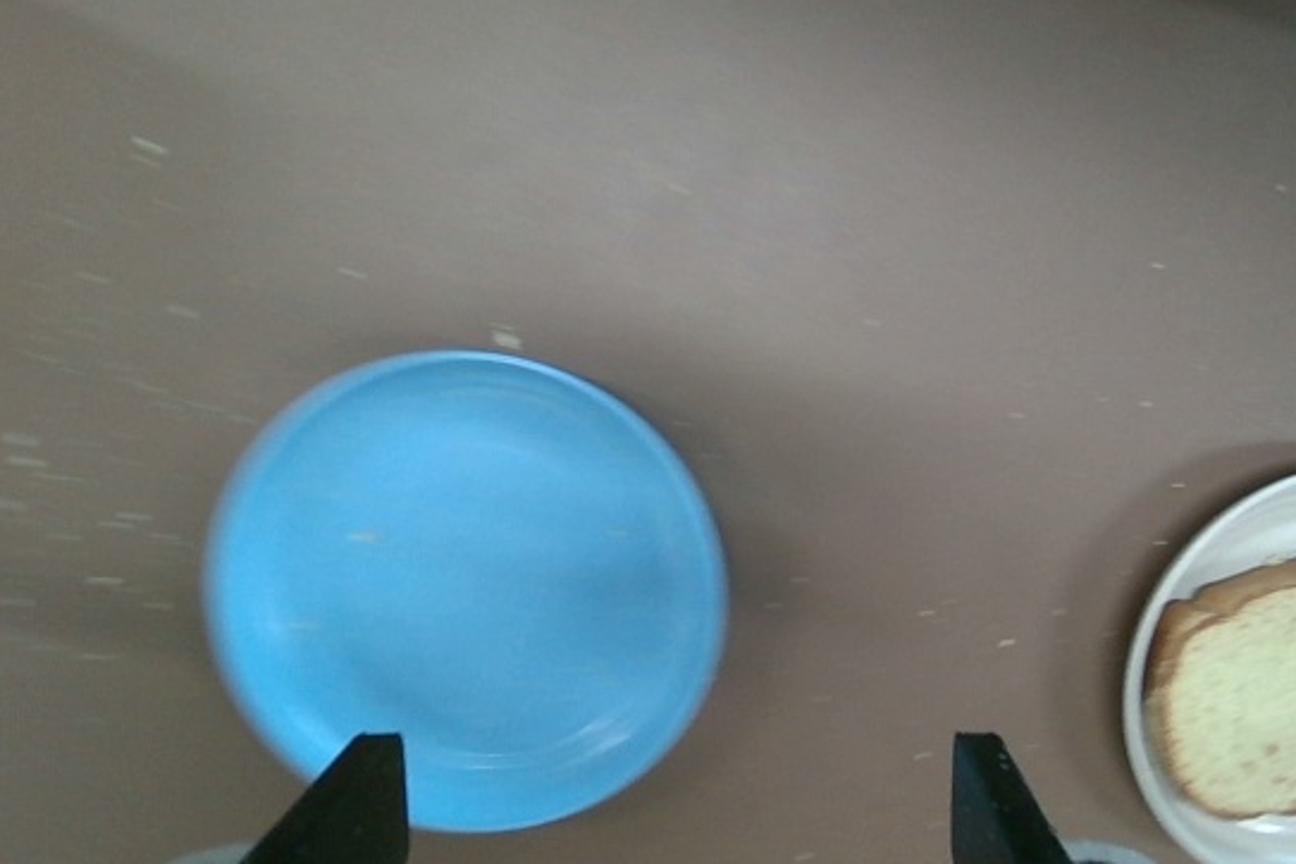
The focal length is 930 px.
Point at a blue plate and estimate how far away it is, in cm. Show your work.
Position in the image: (464, 557)
Endpoints: (465, 354), (465, 829)
Apparent span = 829 - 354 = 475 px
Real span ≈ 19.9 cm
Distance from the camera = focal length · real span / apparent span = 930 · 19.9 / 475 = 39.0 cm
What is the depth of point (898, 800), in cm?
41.9
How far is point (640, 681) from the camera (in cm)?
38.9
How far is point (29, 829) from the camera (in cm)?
39.4
